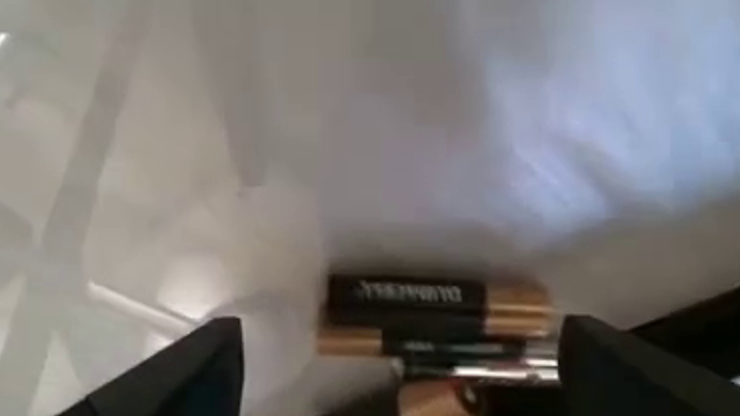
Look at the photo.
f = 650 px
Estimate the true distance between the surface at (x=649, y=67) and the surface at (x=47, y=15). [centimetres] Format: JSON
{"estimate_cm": 8.7}
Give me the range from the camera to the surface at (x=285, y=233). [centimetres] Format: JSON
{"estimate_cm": 12.6}
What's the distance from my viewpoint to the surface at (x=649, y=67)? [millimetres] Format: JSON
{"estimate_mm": 99}
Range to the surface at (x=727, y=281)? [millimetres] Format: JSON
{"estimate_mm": 142}
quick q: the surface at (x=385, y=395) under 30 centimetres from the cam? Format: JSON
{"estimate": true}
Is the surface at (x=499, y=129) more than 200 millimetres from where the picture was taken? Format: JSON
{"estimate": false}
